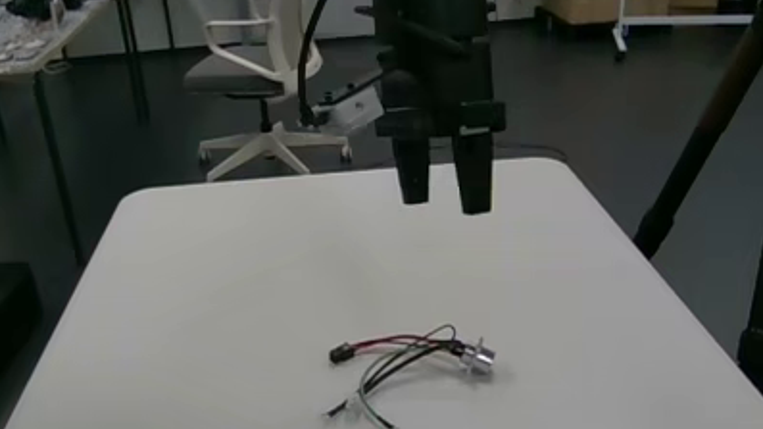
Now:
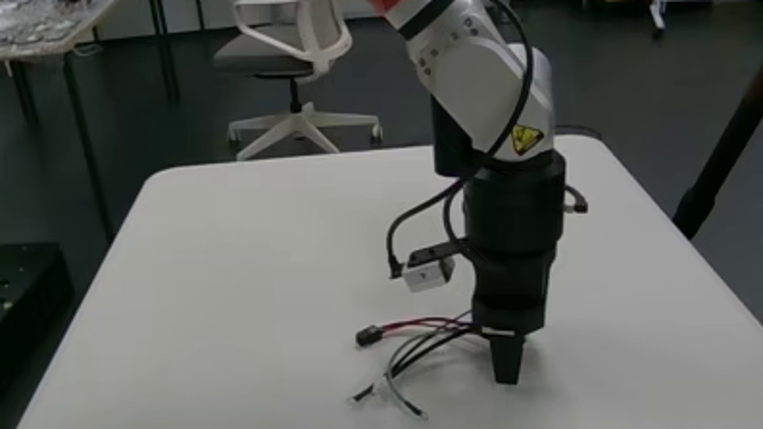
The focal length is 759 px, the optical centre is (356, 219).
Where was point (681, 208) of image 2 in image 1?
[641, 229]
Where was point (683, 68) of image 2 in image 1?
[644, 90]
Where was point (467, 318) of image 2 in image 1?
[438, 335]
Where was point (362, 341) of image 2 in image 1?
[335, 358]
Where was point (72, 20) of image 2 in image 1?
[42, 39]
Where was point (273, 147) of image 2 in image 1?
[244, 166]
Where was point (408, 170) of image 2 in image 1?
[378, 190]
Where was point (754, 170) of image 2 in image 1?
[713, 189]
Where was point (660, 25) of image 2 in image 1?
[622, 48]
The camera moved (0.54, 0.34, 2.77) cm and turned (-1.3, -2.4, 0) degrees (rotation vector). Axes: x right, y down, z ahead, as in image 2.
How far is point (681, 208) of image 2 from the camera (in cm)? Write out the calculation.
Match in image 1: (641, 229)
Lens distortion: small
With the camera's turn undone = (641, 229) rotated by (1.3, 2.4, 0) degrees = (678, 212)
Disparity in y = 212 − 208 = 4 px, too small to triangulate
Depth by eye ≈ 134.4 cm
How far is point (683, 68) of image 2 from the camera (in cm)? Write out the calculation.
Match in image 1: (644, 90)
Lens distortion: small
With the camera's turn undone = (644, 90) rotated by (1.3, 2.4, 0) degrees = (682, 70)
Disparity in y = 70 − 68 = 2 px, too small to triangulate
Depth by eye ≈ 382.5 cm
